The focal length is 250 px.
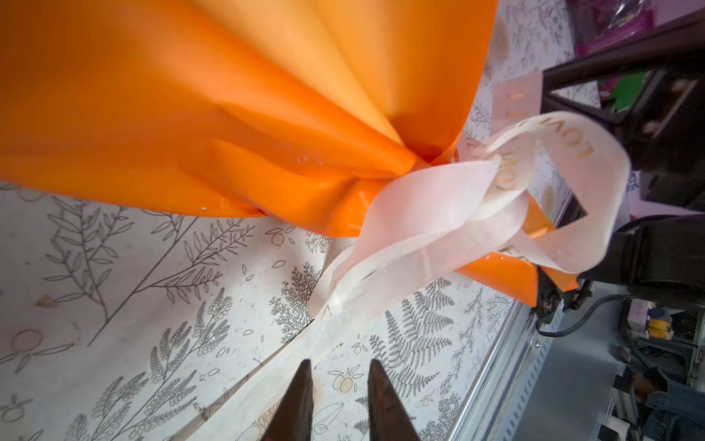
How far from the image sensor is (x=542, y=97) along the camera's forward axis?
0.16m

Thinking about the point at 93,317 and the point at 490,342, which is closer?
the point at 93,317

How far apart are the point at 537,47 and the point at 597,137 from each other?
0.25 m

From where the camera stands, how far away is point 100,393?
0.11 metres

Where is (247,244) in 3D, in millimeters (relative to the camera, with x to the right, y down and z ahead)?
(-54, 7, 140)

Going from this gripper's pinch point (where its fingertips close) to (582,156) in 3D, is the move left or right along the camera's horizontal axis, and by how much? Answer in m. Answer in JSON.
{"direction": "right", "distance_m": 0.129}

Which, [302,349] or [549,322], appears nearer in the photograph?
[302,349]

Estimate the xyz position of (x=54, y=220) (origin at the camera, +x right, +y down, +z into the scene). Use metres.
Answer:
(-0.118, -0.005, 0.101)

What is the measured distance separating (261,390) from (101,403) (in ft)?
0.24

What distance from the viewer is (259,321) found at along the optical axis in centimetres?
14.6

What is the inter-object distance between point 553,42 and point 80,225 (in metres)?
0.49

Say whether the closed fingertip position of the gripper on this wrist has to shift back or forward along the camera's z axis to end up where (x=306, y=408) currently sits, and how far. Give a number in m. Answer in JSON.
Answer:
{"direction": "back", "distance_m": 0.021}

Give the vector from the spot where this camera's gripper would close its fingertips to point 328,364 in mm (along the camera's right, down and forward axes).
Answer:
(-9, 37, 79)

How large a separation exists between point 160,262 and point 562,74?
9.77 inches

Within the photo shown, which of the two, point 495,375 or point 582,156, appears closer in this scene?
point 582,156

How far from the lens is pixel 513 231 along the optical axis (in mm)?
131

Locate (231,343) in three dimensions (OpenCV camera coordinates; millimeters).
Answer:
(-62, 59, 140)

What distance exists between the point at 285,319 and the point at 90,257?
97mm

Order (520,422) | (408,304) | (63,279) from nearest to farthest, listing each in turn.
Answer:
1. (63,279)
2. (408,304)
3. (520,422)

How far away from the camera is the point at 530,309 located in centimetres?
33.2

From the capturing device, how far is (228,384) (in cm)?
14.0

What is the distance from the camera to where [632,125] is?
0.474 ft

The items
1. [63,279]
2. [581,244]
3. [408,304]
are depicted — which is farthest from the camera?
[408,304]

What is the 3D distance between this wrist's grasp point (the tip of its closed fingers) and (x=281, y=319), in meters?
0.07

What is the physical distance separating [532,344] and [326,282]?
1.109 ft

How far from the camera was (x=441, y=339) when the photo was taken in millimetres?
237

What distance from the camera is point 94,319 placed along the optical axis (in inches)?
4.30
